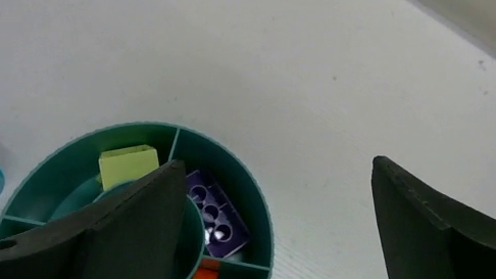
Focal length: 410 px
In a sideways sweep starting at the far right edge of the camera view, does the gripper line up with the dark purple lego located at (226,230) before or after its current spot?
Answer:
After
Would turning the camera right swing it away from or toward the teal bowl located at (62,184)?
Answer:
Away from
